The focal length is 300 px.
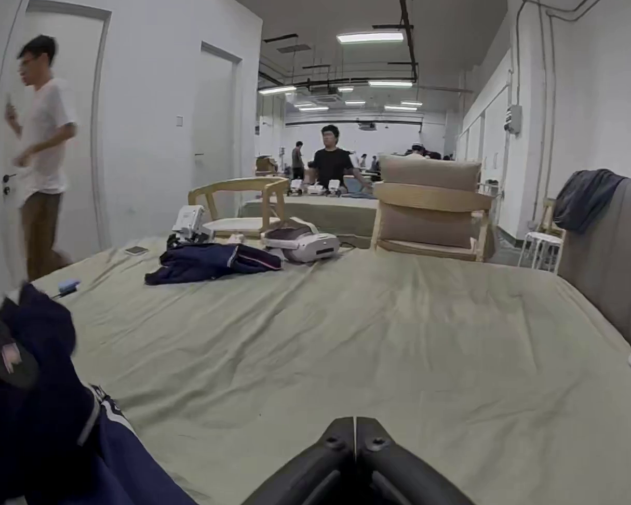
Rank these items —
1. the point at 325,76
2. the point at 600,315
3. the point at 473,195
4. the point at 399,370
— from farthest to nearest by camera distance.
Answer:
the point at 325,76
the point at 473,195
the point at 600,315
the point at 399,370

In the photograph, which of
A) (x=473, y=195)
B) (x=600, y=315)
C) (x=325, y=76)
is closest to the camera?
(x=600, y=315)

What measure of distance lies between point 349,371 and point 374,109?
7775 millimetres

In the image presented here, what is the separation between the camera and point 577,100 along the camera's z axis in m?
2.317

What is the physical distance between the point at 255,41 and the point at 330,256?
161.06 inches

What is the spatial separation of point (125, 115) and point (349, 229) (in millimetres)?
2135

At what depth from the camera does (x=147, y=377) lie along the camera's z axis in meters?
0.392

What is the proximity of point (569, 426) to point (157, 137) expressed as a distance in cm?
315.4

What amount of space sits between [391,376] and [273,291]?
0.389m

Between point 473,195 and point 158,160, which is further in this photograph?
point 158,160

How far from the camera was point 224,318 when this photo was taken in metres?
0.574

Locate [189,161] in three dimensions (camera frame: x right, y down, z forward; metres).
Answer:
(-1.349, -0.979, 2.922)

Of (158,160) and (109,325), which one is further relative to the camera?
(158,160)

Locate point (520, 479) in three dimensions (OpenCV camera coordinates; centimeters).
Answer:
(21.2, 23.8, 19.4)

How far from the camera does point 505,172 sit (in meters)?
3.772

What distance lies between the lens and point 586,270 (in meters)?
0.636

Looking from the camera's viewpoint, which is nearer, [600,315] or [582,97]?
[600,315]

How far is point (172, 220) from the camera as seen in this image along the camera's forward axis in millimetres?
2786

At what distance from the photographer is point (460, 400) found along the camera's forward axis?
1.089 ft

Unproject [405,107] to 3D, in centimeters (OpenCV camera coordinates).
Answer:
(212.4, -372.6, 671.3)

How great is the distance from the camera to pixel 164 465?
0.809 feet

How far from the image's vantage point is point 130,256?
1.092m

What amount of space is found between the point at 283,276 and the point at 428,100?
7.485 m
